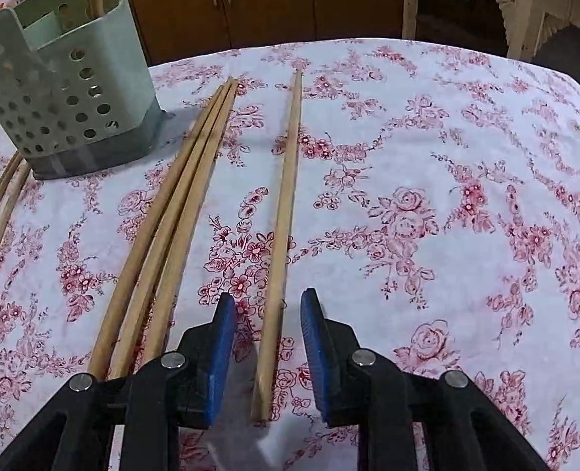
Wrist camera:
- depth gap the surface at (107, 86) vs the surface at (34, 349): 1.3 inches
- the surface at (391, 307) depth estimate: 5.1 inches
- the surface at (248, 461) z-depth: 3.7 inches
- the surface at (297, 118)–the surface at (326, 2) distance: 48.6 inches
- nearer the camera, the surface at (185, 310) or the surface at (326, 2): the surface at (185, 310)
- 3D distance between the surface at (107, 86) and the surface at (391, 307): 7.9 inches
